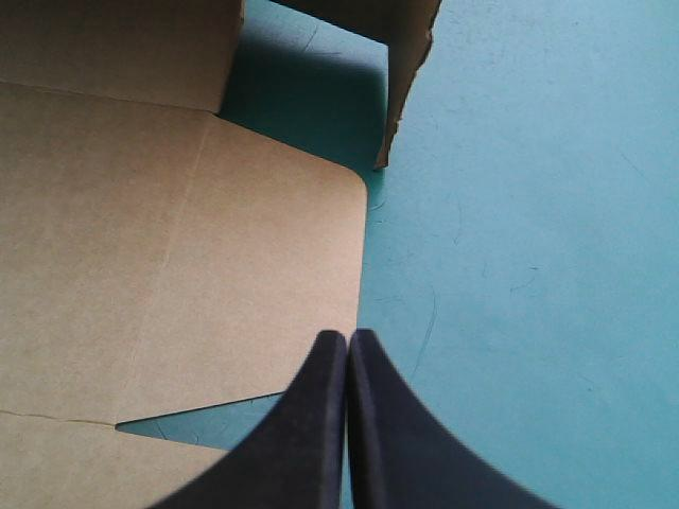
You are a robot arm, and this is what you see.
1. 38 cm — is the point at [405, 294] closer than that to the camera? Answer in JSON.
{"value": true}
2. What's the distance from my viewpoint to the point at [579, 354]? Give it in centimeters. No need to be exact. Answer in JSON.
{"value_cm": 26}
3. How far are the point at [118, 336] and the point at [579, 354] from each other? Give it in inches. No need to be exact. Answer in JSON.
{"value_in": 9}
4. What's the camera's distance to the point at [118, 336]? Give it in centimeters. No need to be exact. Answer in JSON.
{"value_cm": 24}
